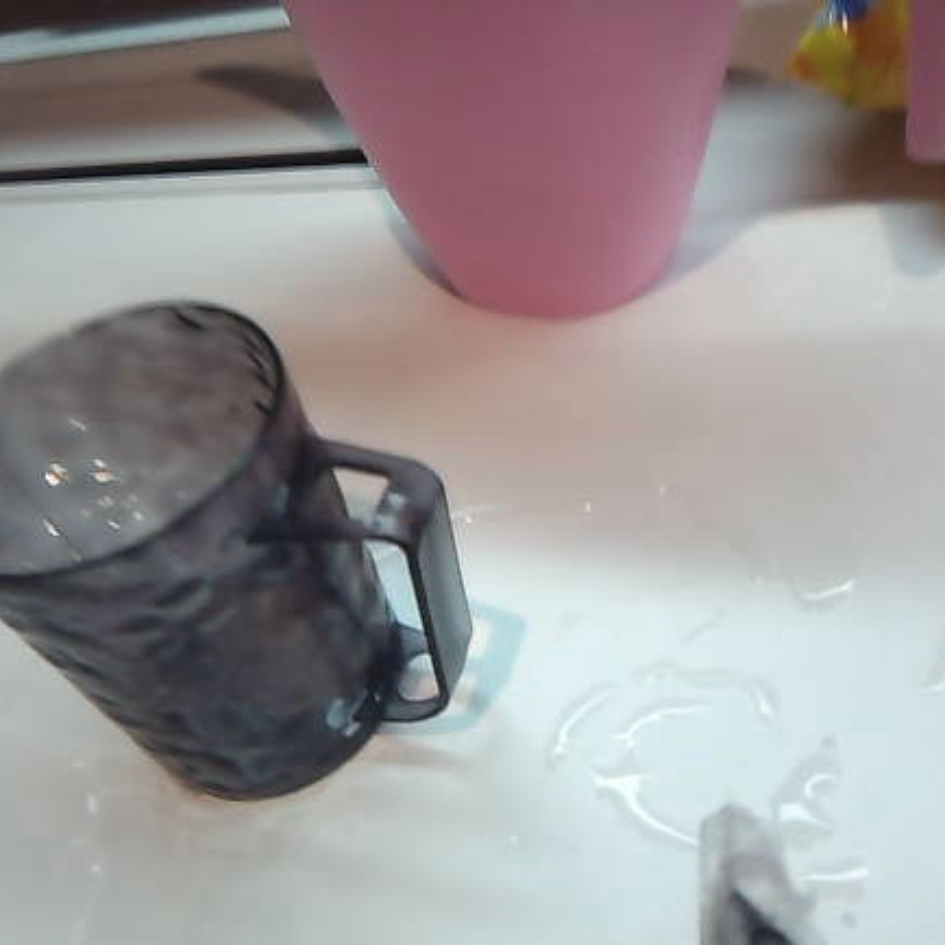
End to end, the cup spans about 13 centimetres.
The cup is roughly 7 centimetres across.
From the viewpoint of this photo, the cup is 18 centimetres away.
